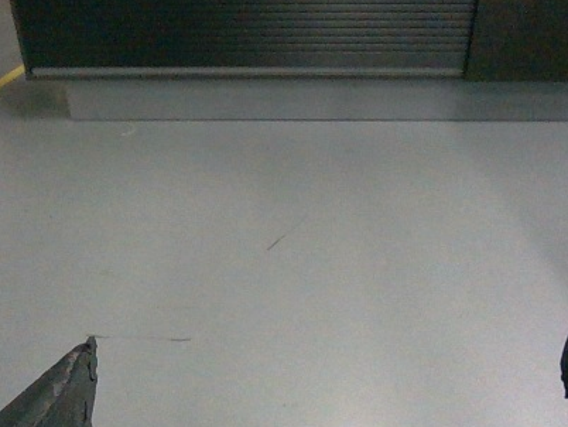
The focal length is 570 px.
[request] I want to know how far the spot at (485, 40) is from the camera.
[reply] From where the picture was taken, the spot at (485, 40) is about 1.72 m away.
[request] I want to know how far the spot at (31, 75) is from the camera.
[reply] From where the picture was taken, the spot at (31, 75) is about 1.88 m away.
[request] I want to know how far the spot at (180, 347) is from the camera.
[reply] From where the picture was taken, the spot at (180, 347) is about 0.93 m away.
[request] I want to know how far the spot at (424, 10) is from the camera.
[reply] From where the picture was taken, the spot at (424, 10) is about 1.70 m away.
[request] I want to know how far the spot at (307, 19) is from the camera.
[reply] From where the picture was taken, the spot at (307, 19) is about 1.70 m away.
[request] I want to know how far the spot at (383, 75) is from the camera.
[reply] From where the picture was taken, the spot at (383, 75) is about 1.83 m away.
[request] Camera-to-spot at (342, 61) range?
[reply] The distance between the lens and the spot at (342, 61) is 1.78 m.
